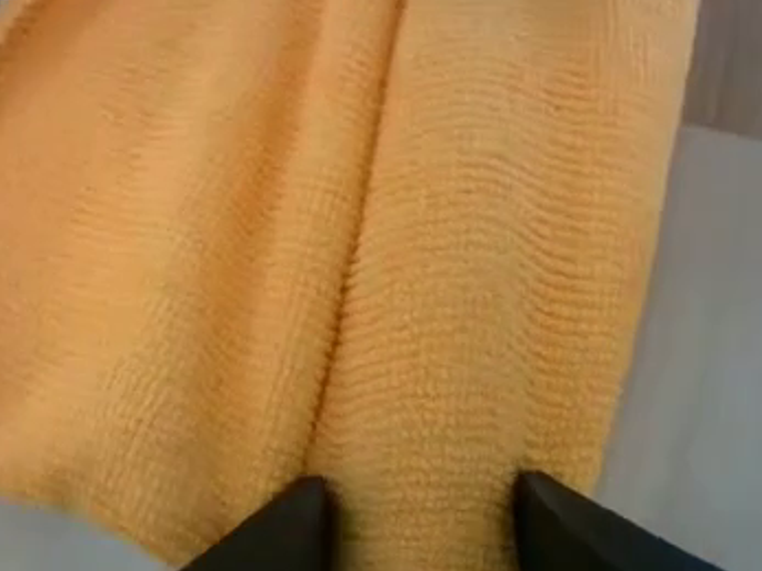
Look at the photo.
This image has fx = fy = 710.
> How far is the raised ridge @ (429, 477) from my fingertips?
Roughly 0.006 metres
